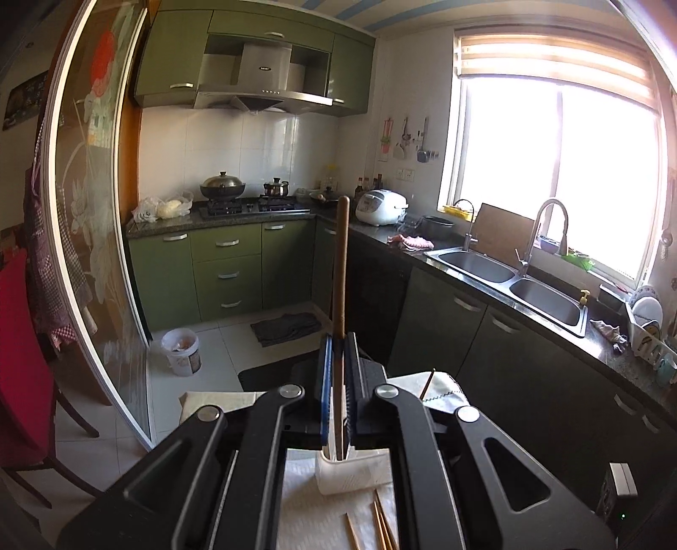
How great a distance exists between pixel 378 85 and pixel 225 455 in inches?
91.11

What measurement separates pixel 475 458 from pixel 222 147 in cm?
215.8

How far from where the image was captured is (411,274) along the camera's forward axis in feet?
3.795

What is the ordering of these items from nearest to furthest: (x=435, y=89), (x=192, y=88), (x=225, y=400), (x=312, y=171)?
(x=225, y=400) → (x=192, y=88) → (x=435, y=89) → (x=312, y=171)

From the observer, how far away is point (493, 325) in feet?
2.720

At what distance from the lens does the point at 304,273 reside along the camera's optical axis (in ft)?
6.371

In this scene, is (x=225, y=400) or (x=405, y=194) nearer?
(x=225, y=400)

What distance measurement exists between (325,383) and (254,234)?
5.356 ft

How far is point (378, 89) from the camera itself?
1.694m

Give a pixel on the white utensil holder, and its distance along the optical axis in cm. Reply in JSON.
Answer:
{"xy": [351, 476], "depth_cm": 26.3}

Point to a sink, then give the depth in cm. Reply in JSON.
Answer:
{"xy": [508, 271], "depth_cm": 110.5}

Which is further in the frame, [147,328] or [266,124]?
[266,124]

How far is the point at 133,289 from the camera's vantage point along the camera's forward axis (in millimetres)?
1256

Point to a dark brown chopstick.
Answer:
(342,262)

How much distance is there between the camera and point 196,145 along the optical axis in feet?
5.171

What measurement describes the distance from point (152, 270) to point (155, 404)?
789mm

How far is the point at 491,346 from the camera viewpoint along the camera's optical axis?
84.4cm

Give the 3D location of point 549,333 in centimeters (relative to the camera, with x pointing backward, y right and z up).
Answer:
(-63.4, 70.6, -18.5)

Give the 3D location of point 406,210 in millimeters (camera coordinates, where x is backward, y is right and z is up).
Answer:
(-1767, 502, 478)

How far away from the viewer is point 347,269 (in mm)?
1570
